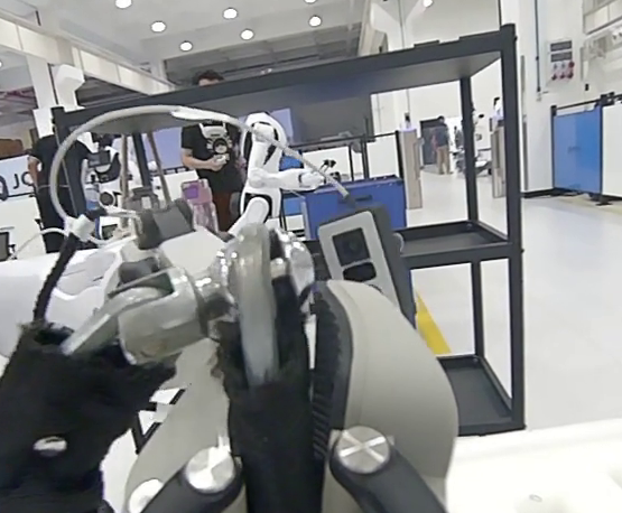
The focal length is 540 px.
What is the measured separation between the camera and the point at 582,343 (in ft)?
7.430

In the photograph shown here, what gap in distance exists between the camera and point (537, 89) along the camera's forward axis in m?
4.633

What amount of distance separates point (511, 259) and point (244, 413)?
0.896 meters

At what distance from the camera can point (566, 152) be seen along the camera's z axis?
5.812 m

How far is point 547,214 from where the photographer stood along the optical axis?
529.9 centimetres

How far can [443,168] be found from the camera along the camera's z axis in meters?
5.725

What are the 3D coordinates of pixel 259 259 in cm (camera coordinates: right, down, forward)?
(-1.1, 0.1, 10.5)

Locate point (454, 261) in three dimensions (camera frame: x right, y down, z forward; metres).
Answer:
(0.244, 0.013, 0.965)

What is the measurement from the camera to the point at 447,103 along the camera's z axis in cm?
580.4

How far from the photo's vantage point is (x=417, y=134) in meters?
5.571

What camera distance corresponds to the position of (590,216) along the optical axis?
5.028 metres

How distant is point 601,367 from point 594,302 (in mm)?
818

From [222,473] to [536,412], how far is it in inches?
74.55

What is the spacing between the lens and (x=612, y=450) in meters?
0.474

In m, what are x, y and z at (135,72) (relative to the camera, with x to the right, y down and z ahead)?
(-2.264, -2.276, 7.000)
